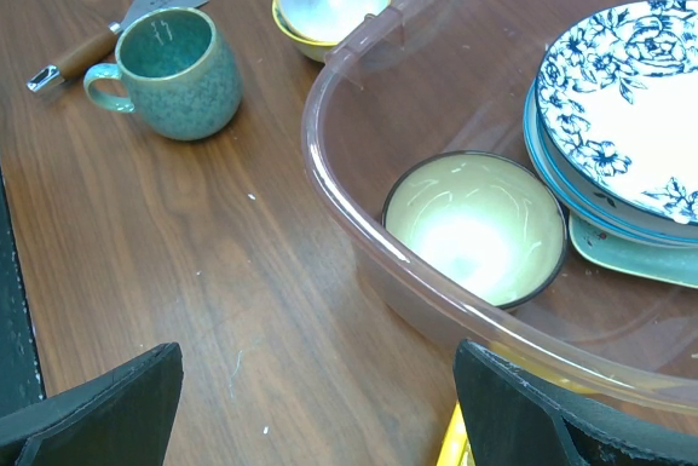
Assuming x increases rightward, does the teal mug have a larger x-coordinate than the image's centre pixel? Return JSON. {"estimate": "no"}
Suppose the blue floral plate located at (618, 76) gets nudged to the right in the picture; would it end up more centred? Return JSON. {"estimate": "no"}
